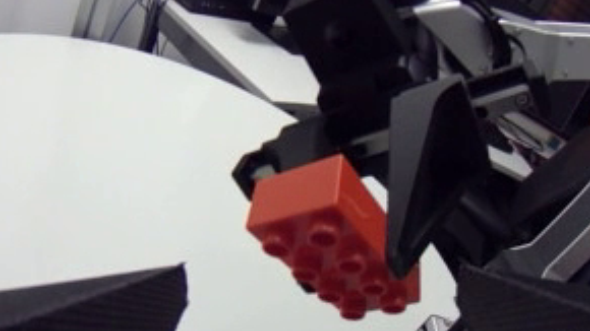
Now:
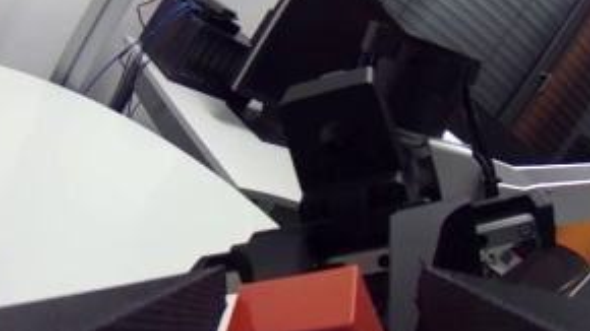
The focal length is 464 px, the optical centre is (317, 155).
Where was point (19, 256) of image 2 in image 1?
[63, 200]
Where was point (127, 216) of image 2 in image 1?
[163, 145]
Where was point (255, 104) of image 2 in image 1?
[279, 20]
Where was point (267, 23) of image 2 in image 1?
out of view
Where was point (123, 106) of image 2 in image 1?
[151, 46]
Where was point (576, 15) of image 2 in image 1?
out of view
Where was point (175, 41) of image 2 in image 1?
out of view
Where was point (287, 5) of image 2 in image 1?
out of view
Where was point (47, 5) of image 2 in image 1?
out of view
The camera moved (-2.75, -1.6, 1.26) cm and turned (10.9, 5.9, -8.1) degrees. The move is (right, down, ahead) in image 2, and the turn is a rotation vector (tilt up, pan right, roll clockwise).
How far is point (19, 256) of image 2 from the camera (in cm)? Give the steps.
In image 1: (63, 200)
Lens distortion: too large to triangulate
Depth by eye ≈ 40.2 cm
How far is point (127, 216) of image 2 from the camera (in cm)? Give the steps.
In image 1: (163, 145)
Lens distortion: too large to triangulate
Depth by eye ≈ 60.2 cm
